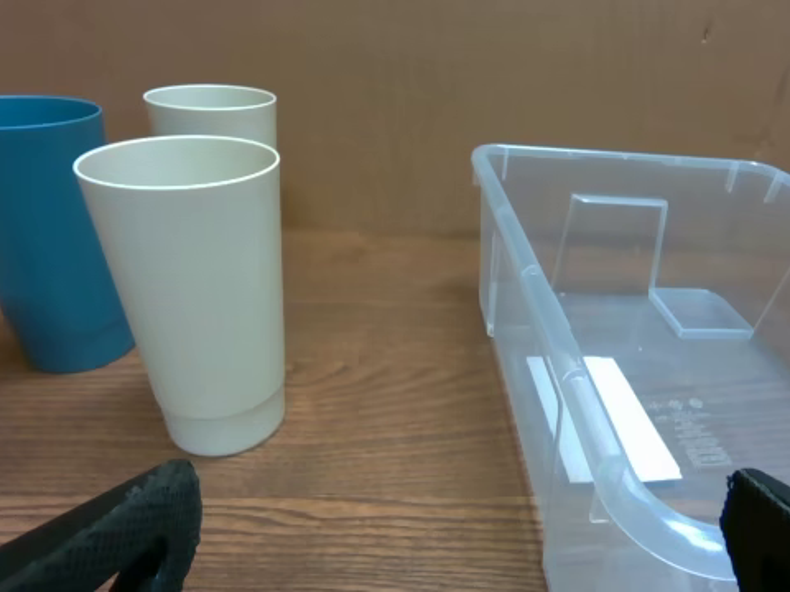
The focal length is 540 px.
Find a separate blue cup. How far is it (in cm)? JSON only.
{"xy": [12, 138], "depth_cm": 27.8}
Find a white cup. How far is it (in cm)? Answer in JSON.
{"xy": [180, 189], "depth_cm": 22.3}
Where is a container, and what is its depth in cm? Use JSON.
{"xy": [682, 270], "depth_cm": 51.4}
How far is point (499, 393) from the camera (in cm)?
38.2
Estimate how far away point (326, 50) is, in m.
0.513
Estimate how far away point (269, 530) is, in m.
0.272
